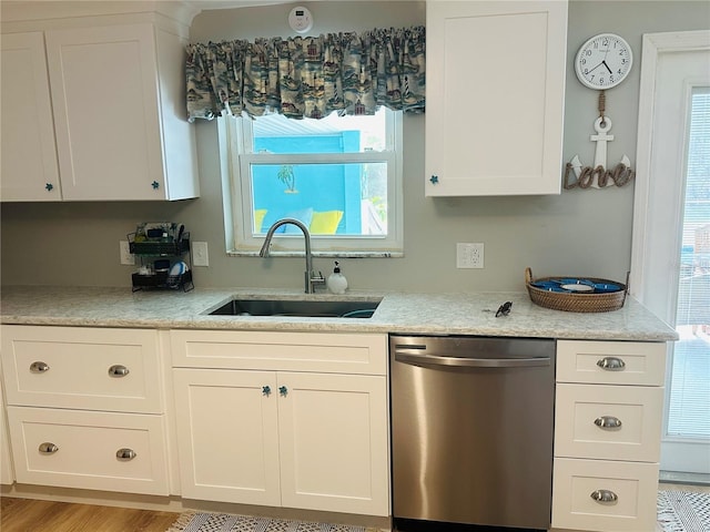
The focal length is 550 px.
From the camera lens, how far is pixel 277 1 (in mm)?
2404

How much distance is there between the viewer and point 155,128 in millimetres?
2314

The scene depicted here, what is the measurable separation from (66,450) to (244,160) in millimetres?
1523

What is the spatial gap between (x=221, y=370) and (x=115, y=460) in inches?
25.8

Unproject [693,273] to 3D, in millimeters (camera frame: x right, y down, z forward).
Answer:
(1483, 32, 2387)

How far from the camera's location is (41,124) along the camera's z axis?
238 cm

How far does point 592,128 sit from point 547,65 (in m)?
0.41

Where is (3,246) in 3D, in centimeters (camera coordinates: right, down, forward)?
(-187, -10, 290)

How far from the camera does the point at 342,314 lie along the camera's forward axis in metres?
2.51

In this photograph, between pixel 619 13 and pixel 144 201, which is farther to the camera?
pixel 144 201

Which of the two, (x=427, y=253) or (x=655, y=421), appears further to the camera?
(x=427, y=253)

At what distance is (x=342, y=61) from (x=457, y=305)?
115 cm

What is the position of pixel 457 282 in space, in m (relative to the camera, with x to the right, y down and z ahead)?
(0.47, 0.07, 2.50)

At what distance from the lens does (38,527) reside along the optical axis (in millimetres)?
2285

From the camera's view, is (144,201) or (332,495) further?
(144,201)

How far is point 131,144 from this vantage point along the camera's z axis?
92.3 inches

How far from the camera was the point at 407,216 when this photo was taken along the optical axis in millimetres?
2494

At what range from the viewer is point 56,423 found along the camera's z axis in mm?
2322

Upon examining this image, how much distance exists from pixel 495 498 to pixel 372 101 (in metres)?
1.67

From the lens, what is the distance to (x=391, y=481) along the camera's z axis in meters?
2.13

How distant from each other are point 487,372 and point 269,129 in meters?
1.54
